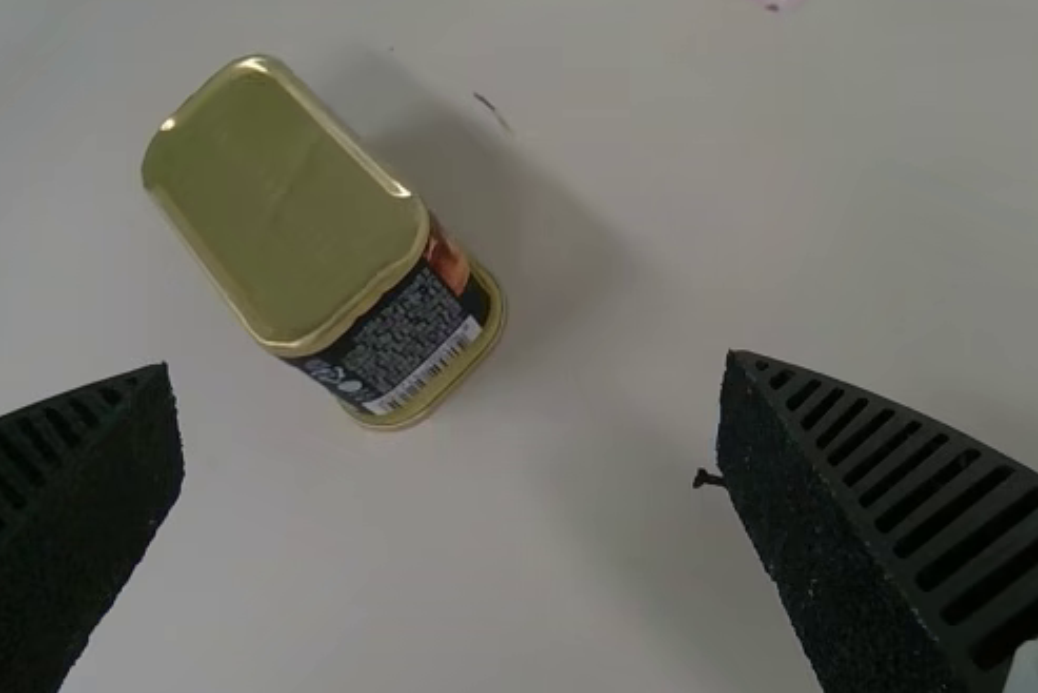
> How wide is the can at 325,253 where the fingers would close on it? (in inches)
1.9 in
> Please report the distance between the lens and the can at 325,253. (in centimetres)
19.3 cm
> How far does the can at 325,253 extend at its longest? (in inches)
4.3 in
